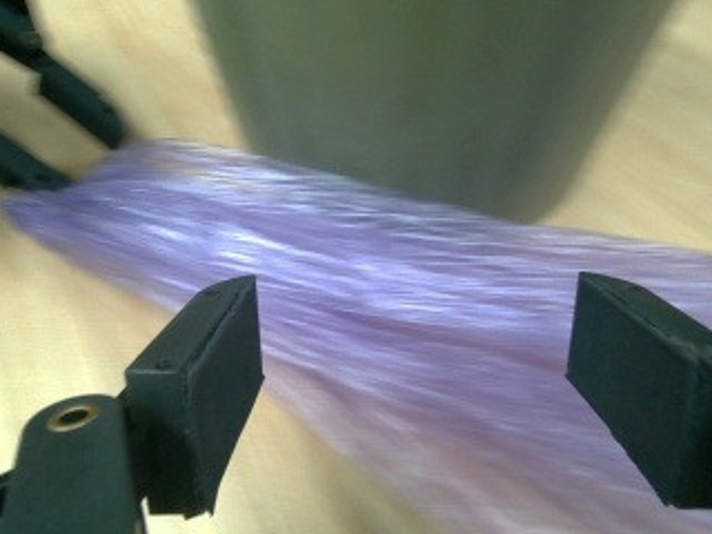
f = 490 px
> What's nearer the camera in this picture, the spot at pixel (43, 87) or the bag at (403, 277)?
The bag at (403, 277)
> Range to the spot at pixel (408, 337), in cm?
16.2 centimeters
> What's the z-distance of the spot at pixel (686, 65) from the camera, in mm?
265 millimeters
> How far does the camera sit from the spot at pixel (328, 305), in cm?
17.2 centimeters
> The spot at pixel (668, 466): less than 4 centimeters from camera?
No
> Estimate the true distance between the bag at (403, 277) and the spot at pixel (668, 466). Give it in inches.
4.4 inches
